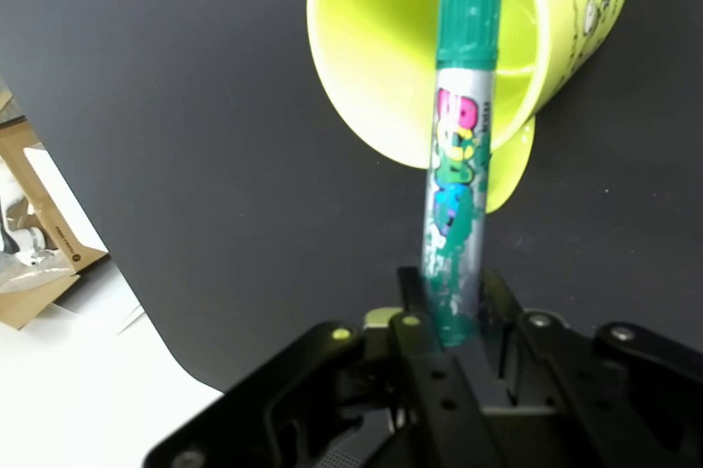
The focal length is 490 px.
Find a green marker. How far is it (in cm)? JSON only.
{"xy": [467, 37], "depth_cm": 13.5}
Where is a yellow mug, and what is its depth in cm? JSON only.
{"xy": [372, 35], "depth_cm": 20.1}
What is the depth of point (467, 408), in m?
0.088
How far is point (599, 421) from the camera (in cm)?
8.4
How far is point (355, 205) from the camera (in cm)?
35.9
